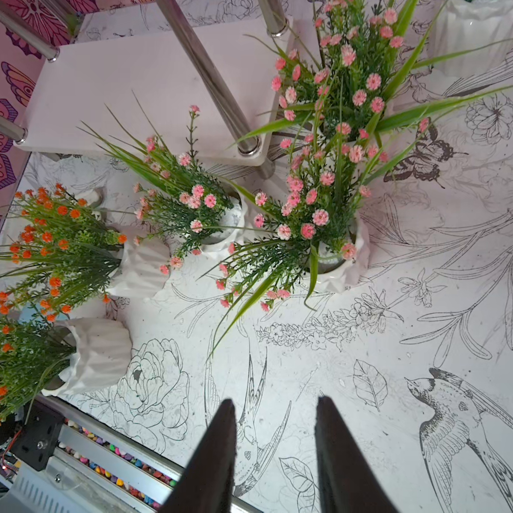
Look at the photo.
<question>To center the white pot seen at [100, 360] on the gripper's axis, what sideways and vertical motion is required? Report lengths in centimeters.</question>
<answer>left by 22.6 cm, down by 19.5 cm</answer>
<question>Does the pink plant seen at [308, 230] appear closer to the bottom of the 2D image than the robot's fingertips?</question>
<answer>no</answer>
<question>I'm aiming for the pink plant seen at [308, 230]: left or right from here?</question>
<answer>right</answer>
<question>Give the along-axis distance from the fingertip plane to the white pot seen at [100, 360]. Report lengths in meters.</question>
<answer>0.210 m</answer>
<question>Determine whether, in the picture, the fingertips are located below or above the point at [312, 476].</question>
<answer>above</answer>
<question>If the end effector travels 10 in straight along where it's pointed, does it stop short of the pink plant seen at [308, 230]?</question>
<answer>no</answer>
